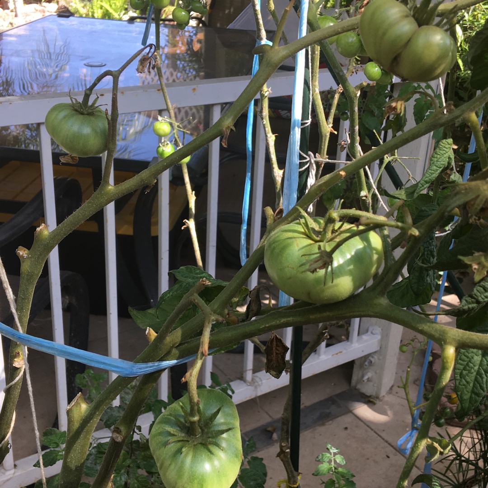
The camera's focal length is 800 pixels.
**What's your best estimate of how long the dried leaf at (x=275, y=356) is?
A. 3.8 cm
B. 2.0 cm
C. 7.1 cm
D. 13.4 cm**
A

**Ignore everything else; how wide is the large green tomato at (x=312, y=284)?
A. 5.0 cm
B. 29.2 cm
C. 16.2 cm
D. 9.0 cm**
D

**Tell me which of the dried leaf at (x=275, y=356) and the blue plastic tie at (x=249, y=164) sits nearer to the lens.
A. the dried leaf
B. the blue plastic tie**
A

